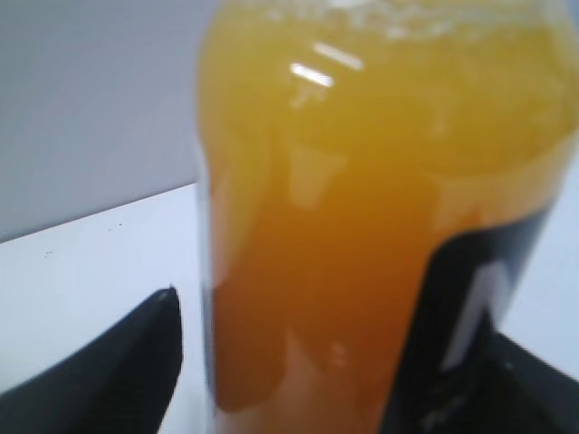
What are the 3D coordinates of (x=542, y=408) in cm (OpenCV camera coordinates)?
(3.8, 3.1, 6.7)

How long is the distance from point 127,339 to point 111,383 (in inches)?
0.45

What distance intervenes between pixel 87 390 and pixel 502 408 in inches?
2.72

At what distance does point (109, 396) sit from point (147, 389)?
0.062ft

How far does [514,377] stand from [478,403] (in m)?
0.013

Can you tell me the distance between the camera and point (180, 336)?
4.71 inches

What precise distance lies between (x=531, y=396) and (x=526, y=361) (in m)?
0.013

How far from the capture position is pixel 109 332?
3.70 inches

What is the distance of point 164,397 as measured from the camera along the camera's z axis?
10.8 cm

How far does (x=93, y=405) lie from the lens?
0.073 metres

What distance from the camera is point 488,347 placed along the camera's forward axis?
90 millimetres

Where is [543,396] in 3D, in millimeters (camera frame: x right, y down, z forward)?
(40, 30, 71)

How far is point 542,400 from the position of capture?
70 millimetres

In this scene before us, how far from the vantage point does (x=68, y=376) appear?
0.254 ft

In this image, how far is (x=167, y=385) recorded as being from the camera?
0.360 feet

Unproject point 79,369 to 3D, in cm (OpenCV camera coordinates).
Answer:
(-3.8, 2.9, 8.0)

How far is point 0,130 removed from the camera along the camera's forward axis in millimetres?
208

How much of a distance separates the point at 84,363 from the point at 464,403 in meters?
0.076
